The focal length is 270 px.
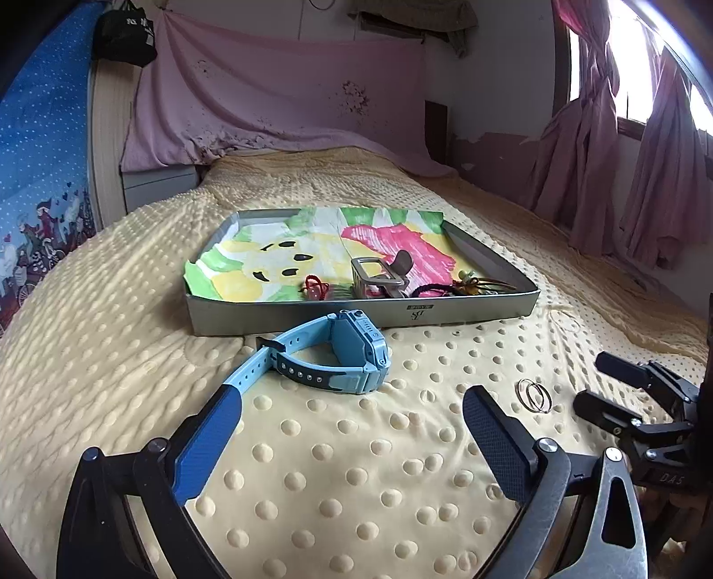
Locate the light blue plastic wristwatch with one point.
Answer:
(332, 359)

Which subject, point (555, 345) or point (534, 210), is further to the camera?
point (534, 210)

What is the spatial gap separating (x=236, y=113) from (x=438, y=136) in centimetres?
124.8

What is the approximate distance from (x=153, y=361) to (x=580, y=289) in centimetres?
77.1

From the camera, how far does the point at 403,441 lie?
0.14 metres

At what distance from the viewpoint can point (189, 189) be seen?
3.395 ft

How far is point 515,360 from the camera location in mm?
200

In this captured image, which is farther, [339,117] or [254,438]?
[339,117]

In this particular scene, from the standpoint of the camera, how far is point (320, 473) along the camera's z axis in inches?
4.78

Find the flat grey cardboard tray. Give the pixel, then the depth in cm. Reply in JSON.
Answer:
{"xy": [446, 312], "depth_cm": 22.7}

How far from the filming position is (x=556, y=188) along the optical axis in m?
0.77

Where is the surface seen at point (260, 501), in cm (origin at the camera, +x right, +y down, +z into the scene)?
(-4.4, 9.2, 10.4)

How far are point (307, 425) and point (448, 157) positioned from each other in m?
1.94

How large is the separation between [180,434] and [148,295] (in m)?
0.22

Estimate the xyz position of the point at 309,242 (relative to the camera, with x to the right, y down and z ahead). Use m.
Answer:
(-0.058, -0.091, 0.358)

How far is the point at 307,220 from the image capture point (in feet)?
1.29

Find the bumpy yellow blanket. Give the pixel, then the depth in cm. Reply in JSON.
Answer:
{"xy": [312, 468], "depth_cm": 12.3}

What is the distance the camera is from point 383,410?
0.16 metres

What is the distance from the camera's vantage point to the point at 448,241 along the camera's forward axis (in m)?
0.42
